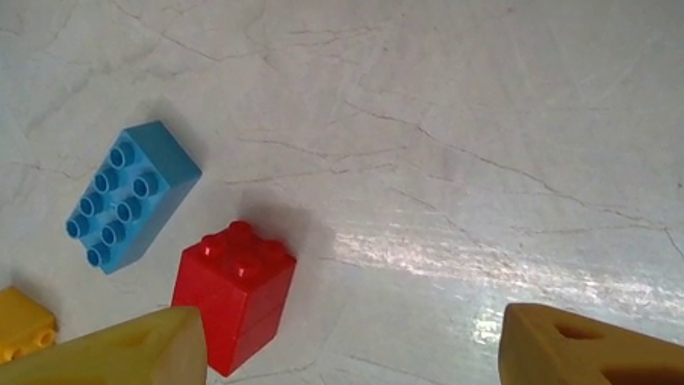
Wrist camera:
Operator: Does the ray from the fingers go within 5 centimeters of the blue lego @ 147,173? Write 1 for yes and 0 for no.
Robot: 0
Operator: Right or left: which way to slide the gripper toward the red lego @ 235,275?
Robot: left
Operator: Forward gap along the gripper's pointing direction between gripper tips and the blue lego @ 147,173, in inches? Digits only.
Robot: 5
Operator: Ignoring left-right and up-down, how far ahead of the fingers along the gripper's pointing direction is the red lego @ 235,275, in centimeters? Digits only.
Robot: 10
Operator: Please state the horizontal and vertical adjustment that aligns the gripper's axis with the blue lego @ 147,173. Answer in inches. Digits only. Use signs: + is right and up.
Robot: (-3, -2)
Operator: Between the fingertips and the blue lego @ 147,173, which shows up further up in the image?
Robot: the blue lego @ 147,173
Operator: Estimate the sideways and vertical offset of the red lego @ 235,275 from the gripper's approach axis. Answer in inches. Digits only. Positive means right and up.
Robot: (-2, -3)
